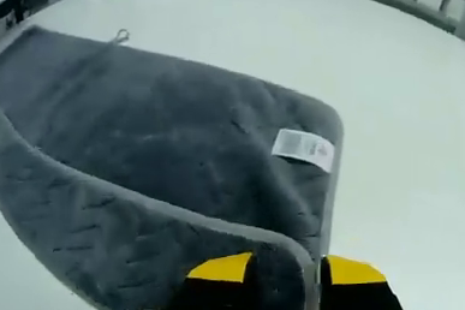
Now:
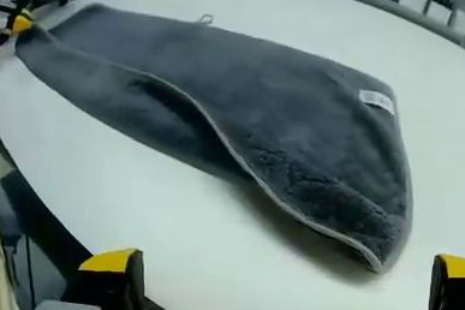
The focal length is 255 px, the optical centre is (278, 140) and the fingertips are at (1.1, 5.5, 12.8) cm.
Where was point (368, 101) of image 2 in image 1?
[285, 153]
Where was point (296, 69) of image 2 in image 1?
[194, 105]
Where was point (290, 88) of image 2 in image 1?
[169, 140]
